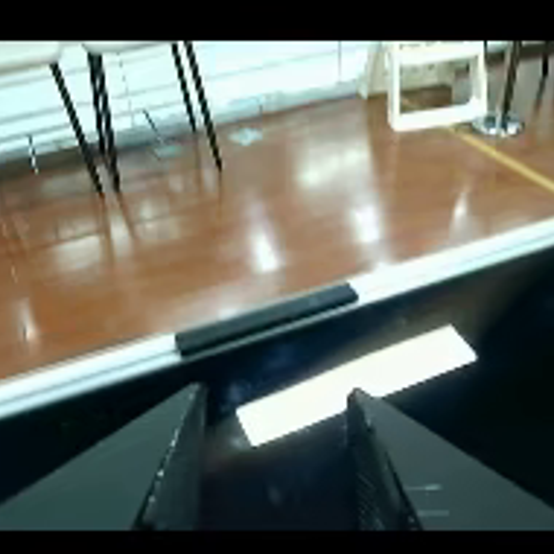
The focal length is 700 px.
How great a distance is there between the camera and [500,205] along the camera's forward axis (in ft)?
8.089

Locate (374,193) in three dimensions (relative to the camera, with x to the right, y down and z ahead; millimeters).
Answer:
(358, -306, 2593)

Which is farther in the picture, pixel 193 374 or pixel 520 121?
pixel 520 121

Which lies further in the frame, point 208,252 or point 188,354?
point 208,252

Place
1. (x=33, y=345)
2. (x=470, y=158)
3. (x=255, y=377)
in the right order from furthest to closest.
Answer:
(x=470, y=158), (x=33, y=345), (x=255, y=377)

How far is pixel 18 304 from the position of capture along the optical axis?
82.98 inches

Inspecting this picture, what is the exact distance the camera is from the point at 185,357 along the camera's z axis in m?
0.963

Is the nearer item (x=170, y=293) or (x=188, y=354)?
(x=188, y=354)

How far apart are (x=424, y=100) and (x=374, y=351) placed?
2.566m

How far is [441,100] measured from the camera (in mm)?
3312

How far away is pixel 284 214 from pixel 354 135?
28.94 inches

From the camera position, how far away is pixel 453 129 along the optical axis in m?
3.028

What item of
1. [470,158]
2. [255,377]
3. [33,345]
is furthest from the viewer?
[470,158]

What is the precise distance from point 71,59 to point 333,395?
90.81 inches

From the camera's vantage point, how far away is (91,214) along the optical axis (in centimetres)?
255.9

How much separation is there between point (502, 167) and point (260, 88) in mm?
1248

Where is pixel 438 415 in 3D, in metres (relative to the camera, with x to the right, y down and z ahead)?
(0.254, 0.218, 1.103)

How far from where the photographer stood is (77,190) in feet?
8.926

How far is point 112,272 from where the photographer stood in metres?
2.232

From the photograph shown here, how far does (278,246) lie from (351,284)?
1246 millimetres

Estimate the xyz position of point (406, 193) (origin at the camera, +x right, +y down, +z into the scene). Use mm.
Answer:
(473, -304, 2580)

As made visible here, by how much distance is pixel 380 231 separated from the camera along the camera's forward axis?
2.366 m

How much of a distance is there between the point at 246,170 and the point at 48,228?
812 mm
